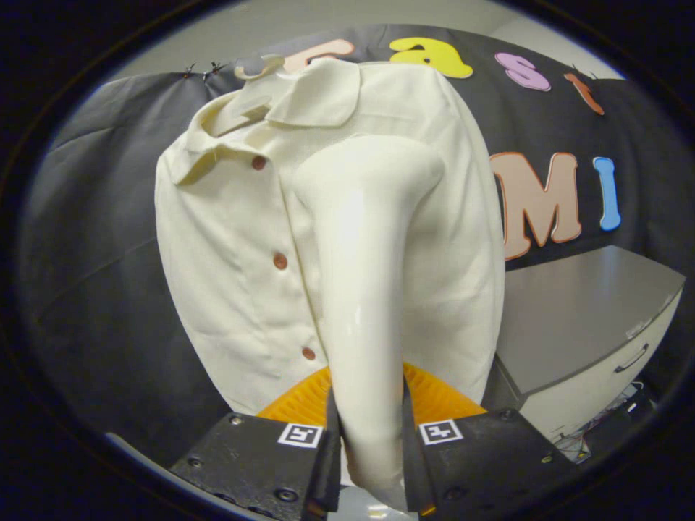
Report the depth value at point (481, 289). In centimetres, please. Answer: Close to 16.9 cm.
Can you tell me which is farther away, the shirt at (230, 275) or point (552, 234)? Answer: Point (552, 234) is more distant.
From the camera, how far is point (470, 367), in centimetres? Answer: Approximately 17.9 cm.
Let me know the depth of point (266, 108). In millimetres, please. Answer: Around 186 mm.
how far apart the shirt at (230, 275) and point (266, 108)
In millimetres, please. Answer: Looks like 201 mm.
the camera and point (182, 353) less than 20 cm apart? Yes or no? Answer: no
